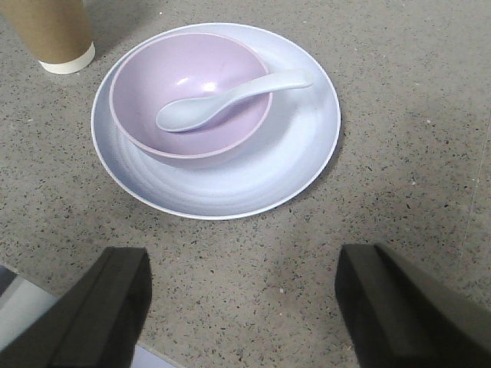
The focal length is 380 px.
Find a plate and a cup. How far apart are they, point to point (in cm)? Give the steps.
Plate: pixel (287, 153), depth ≈ 35.1 cm
Cup: pixel (54, 27), depth ≈ 35.5 cm
Gap in the image plane ≈ 24.7 cm
Depth gap = 35.5 - 35.1 = 0.4 cm
Straight-line distance = √(gap in the image plane² + depth gap²) = √(24.7² + 0.4²) = 24.7 cm
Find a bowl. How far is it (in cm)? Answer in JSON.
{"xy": [176, 67], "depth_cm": 36.5}
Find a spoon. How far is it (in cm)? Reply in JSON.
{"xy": [186, 114], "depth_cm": 36.4}
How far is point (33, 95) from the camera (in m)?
0.392
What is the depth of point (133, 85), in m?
0.342
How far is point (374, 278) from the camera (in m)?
0.098
